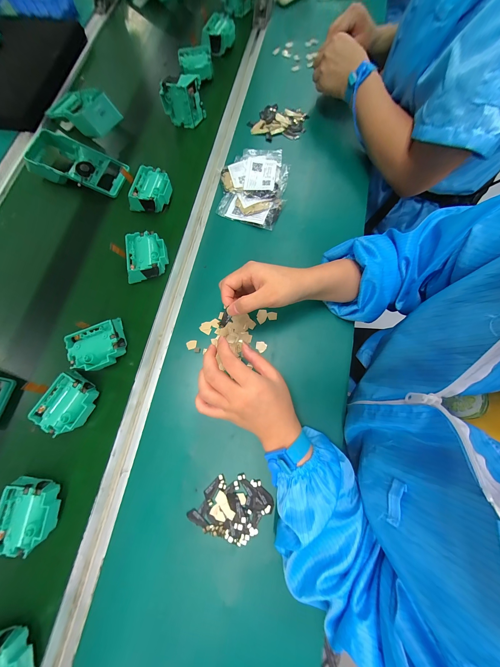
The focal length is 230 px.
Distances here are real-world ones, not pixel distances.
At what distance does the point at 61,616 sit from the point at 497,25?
2.928ft

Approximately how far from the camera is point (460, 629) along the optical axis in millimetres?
148

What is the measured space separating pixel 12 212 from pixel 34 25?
534mm

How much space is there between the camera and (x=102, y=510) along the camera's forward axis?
0.32 metres

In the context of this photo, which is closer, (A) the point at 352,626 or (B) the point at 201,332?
(A) the point at 352,626

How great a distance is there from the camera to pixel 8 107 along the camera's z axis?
49.2 cm

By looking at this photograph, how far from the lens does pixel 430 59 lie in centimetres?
33.2

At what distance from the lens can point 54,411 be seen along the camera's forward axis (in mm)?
329

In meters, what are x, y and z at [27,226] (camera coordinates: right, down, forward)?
(-0.463, -0.222, 0.473)

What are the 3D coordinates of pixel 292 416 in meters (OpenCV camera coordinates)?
(0.053, 0.104, 0.283)

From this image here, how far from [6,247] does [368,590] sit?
0.80 meters

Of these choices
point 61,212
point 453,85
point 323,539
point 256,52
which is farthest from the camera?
point 256,52

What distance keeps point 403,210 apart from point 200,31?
623 millimetres

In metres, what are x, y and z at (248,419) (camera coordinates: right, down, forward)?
(-0.002, 0.104, 0.275)

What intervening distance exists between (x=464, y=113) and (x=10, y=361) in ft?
2.93

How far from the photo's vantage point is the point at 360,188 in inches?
19.66

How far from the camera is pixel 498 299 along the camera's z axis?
0.21m

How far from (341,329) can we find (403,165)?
0.973ft

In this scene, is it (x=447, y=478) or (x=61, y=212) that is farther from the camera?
(x=61, y=212)

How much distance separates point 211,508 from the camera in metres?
0.32

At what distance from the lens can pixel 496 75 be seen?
10.57 inches

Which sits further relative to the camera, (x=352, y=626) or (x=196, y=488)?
(x=196, y=488)

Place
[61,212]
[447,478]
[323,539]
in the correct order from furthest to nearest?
[61,212], [323,539], [447,478]
